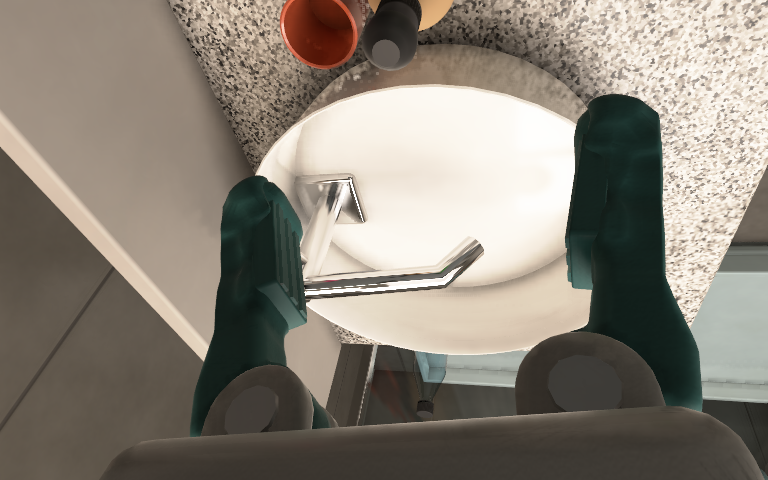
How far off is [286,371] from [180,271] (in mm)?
519

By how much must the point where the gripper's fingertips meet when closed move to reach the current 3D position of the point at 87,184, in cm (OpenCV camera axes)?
(-28.2, -3.3, 30.7)

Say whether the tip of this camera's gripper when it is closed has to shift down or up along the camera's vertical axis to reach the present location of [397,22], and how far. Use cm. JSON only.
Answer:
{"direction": "up", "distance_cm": 11.8}

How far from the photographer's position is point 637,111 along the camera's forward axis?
0.094 meters

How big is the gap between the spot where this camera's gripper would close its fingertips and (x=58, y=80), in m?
0.422

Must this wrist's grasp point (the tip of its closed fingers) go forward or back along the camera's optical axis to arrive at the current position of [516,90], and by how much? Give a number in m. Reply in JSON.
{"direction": "forward", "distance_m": 0.309}

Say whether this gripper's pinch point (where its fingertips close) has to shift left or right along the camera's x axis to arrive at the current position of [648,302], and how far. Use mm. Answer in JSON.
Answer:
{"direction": "right", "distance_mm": 29}

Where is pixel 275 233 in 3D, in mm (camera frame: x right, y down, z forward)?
(-25, -2, 110)

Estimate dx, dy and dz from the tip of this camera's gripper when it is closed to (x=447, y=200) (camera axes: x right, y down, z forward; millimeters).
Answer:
(82, -40, 557)

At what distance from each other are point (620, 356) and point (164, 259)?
0.537 metres

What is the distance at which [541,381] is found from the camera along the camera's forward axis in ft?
0.210

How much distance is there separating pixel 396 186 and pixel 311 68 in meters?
0.199

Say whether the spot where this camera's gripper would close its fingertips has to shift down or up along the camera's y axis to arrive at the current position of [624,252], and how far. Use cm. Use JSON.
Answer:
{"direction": "down", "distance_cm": 2.0}

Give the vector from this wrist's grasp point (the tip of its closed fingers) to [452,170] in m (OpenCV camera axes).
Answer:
(0.083, -0.077, 0.516)

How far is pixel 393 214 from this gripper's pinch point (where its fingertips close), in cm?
59.7

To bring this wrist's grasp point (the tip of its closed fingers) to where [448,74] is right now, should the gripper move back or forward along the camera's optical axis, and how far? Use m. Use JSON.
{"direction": "forward", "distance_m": 0.320}

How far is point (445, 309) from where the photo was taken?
2.635ft

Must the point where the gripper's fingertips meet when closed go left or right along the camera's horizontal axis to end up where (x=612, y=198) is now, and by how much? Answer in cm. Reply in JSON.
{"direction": "right", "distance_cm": 3.1}

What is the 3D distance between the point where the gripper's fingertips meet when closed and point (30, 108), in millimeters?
402

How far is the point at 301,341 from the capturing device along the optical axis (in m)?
0.860
